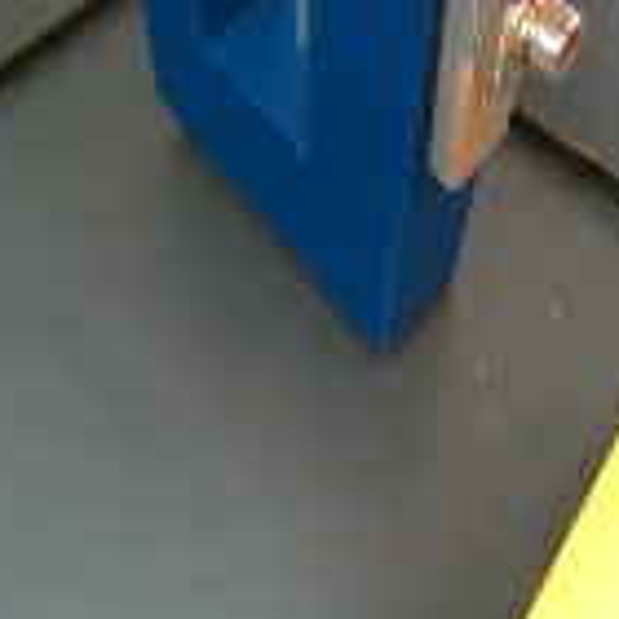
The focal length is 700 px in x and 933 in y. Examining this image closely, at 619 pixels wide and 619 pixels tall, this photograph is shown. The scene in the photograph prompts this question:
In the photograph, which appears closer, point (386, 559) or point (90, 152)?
point (386, 559)

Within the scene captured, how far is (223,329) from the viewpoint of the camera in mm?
190

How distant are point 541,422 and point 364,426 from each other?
0.147 feet

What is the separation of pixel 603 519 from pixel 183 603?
89 millimetres

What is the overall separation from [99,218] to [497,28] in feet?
0.448

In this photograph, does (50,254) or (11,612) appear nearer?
(11,612)

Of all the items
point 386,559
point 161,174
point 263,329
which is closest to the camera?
point 386,559

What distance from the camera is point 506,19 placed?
110mm

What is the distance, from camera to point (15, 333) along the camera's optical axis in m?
0.192

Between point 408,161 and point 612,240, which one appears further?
point 612,240

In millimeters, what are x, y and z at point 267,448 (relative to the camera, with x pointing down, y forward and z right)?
(25, 174, -10)

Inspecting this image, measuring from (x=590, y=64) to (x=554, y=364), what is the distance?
0.072 m

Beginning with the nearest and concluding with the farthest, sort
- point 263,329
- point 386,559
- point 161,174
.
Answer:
point 386,559 < point 263,329 < point 161,174

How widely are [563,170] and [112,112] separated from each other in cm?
14.8

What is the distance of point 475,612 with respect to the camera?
0.507 feet

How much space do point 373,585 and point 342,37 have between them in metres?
0.090

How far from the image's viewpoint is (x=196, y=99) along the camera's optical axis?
206mm

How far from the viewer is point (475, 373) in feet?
0.595

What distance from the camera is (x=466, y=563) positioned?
159 mm

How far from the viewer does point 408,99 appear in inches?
5.15

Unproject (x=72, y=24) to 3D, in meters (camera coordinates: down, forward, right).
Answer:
(-0.077, 0.249, -0.085)

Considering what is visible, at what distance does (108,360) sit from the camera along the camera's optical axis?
18.7 centimetres

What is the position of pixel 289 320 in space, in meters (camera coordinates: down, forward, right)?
(0.002, 0.191, -0.005)
